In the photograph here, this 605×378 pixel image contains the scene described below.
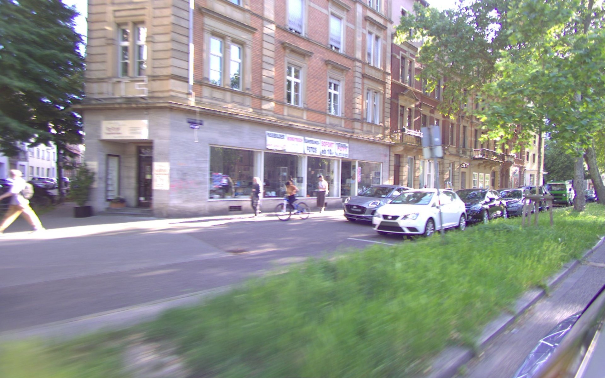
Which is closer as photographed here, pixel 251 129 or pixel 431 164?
pixel 251 129

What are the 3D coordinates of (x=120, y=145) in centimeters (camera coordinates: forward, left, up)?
(1334, 760, 163)

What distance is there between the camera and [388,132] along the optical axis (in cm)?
2149

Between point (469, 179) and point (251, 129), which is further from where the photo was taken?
point (469, 179)

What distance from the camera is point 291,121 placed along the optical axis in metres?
16.0

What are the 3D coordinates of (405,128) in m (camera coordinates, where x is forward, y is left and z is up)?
(21.11, -7.19, 3.67)

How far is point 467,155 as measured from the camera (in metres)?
30.9

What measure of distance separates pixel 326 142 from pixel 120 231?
11.3 metres

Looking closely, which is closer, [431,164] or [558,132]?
[558,132]

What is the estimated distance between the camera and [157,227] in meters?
10.0

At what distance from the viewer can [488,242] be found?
658cm

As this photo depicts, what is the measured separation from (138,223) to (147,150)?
434 centimetres

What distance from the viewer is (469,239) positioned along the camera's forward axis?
7536 mm

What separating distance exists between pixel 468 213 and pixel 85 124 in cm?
1477

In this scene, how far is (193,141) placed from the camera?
1249 centimetres

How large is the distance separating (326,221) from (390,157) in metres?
11.3

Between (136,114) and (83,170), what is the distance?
9.77 ft

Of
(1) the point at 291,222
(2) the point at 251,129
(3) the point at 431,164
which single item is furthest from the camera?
(3) the point at 431,164

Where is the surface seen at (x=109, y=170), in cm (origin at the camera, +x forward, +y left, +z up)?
(1320, 798, 60)

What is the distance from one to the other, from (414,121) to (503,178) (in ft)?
76.7

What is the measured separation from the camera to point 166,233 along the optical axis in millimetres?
8992

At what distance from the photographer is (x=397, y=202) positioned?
9627 millimetres

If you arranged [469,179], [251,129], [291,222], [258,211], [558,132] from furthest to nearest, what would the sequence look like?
[469,179]
[251,129]
[258,211]
[291,222]
[558,132]
